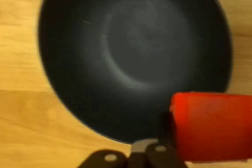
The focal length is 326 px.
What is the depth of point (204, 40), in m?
0.306
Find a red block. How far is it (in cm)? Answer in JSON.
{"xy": [218, 126], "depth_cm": 15.2}
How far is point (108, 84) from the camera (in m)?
0.351
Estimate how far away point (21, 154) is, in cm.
45.4
